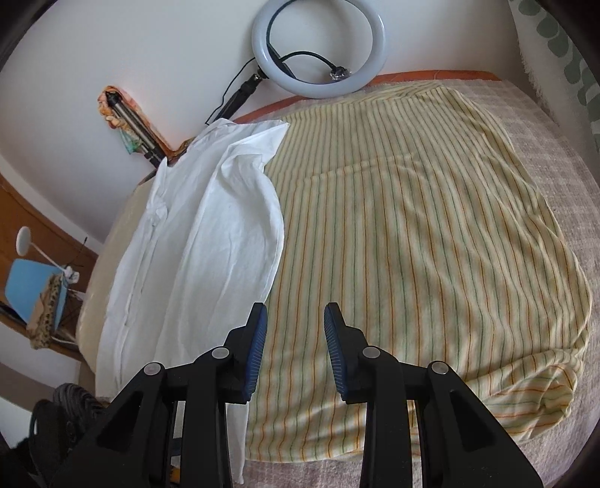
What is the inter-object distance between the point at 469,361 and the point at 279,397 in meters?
0.136

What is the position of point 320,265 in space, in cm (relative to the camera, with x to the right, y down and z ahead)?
(2.0, 1.4, 19.1)

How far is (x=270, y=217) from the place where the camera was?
21.6 cm

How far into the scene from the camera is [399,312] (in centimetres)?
14.3

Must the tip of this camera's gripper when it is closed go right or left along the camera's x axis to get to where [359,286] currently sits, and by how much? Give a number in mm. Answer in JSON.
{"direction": "right", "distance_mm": 47}

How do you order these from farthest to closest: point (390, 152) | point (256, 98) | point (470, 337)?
1. point (256, 98)
2. point (390, 152)
3. point (470, 337)

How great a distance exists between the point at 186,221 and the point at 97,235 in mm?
1637

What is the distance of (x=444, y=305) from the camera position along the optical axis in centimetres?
12.9

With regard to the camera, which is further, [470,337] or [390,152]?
[390,152]

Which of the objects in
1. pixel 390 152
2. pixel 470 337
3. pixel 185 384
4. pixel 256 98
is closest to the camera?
pixel 185 384

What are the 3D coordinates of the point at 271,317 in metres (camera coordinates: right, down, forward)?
(-0.020, 0.057, 0.187)

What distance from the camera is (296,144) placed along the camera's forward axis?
0.985 feet

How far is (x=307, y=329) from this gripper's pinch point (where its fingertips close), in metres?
0.046

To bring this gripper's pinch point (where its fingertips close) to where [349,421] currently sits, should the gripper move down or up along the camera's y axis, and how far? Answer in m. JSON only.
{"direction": "down", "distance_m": 0.075}

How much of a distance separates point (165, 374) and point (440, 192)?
0.225 meters

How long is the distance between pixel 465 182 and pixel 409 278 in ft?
0.361

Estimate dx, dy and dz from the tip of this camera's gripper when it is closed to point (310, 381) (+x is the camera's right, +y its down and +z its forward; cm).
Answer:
(1.0, 5.7, 1.5)

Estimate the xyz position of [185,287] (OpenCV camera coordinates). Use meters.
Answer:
(-0.121, 0.042, 0.233)

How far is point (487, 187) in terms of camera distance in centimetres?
15.1

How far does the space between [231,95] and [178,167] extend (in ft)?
0.683

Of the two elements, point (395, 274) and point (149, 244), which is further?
point (149, 244)

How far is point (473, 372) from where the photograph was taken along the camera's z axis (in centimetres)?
9.8

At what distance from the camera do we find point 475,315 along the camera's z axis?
11.5cm

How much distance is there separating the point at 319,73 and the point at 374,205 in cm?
34.4

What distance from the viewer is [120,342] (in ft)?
0.863

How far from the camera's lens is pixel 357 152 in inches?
9.42

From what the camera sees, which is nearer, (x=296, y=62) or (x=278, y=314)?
(x=278, y=314)
